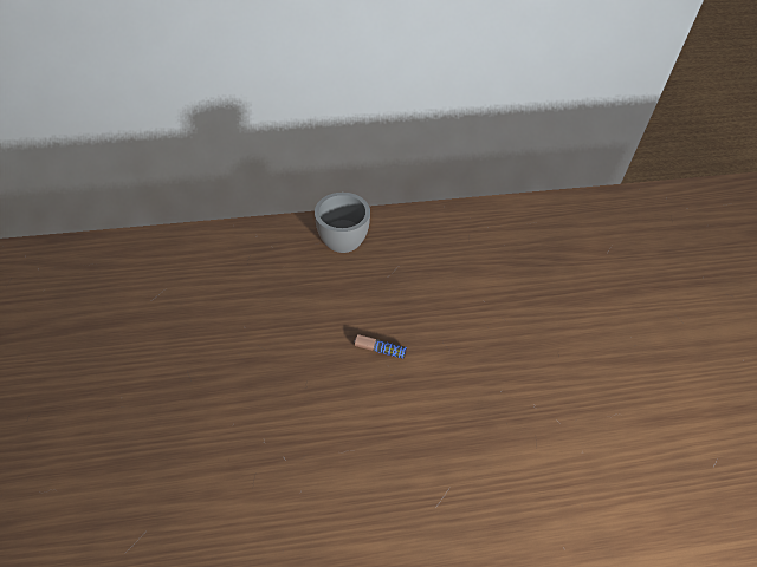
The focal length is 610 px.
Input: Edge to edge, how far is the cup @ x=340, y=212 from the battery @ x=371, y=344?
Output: 10 centimetres.
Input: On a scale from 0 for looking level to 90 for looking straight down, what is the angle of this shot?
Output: 51°.
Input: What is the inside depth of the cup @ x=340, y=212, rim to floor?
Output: 3 centimetres.
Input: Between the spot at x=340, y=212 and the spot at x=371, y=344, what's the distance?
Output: 15 centimetres.
